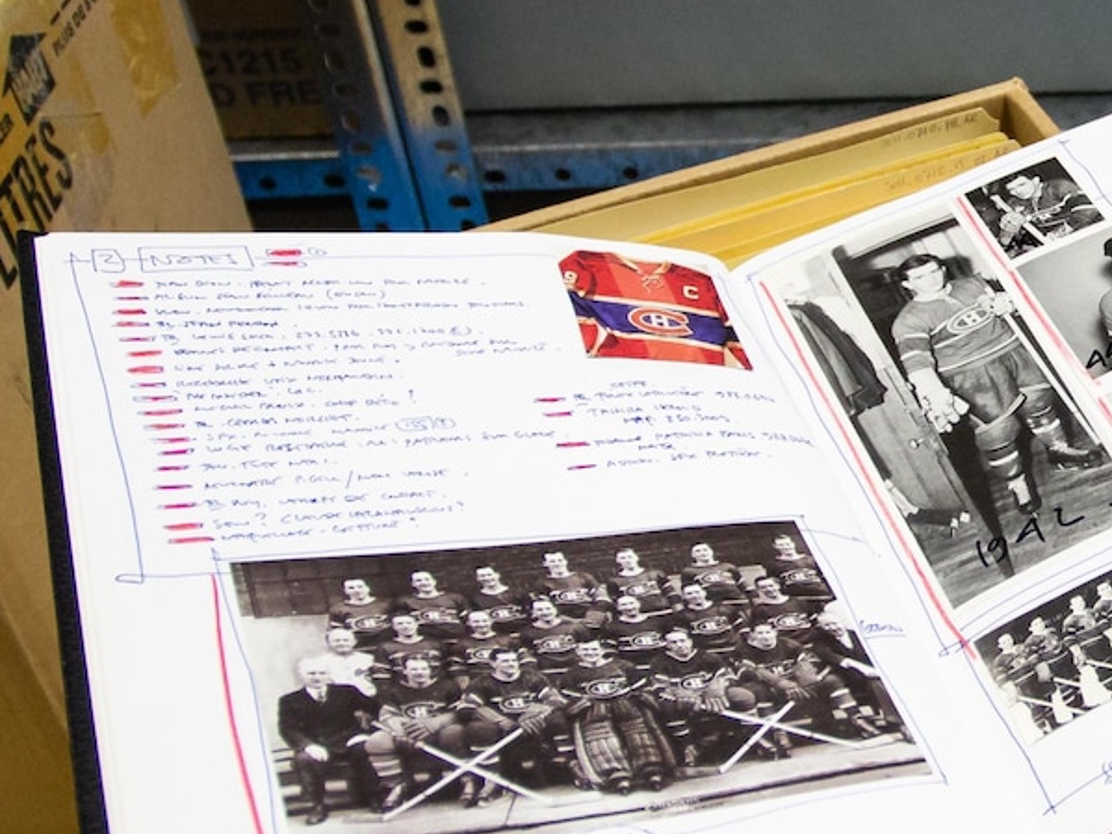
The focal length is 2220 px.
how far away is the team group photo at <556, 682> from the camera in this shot Somewhere near 531 millimetres.
